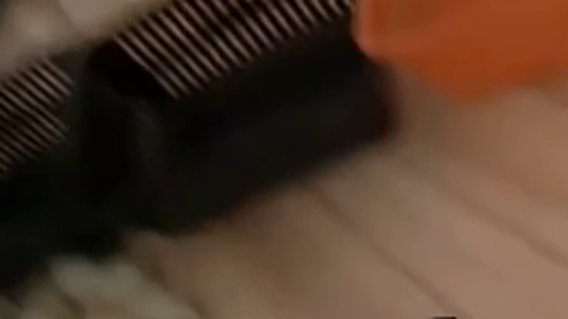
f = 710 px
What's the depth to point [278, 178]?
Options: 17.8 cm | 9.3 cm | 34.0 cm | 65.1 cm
34.0 cm
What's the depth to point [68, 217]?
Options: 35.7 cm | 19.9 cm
35.7 cm
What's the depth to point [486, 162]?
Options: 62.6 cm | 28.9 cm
28.9 cm
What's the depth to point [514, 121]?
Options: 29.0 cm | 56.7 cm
29.0 cm
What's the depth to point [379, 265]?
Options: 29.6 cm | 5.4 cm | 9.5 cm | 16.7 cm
29.6 cm
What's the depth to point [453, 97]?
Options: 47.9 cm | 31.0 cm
31.0 cm
